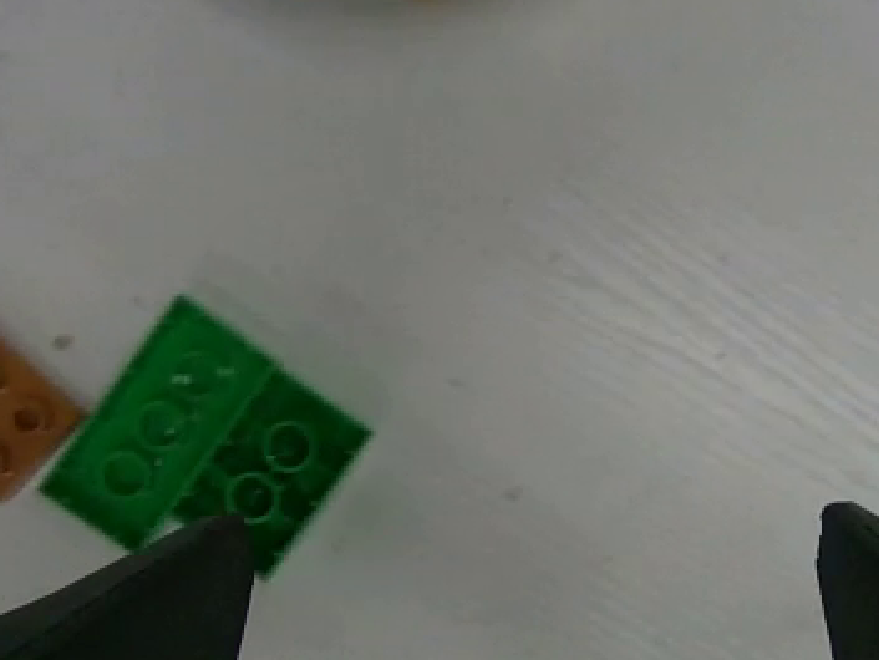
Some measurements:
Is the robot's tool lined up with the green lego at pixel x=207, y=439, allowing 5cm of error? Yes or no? No
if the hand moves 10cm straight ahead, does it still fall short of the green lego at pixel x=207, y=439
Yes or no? No
